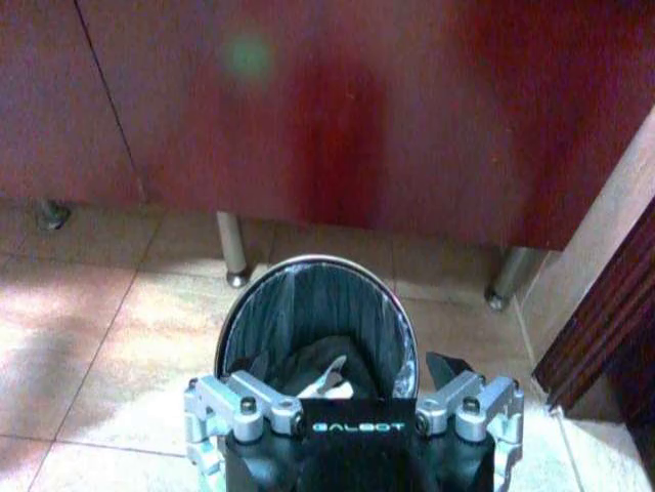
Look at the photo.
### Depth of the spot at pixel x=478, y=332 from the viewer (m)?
0.698 m

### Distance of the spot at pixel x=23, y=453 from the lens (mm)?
539 mm

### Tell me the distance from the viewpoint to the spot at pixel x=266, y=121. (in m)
0.455 m

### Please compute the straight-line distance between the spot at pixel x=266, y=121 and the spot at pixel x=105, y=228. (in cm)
59.4 cm

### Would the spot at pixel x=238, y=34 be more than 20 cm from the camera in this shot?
Yes

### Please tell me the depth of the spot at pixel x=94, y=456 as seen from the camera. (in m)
0.538 m

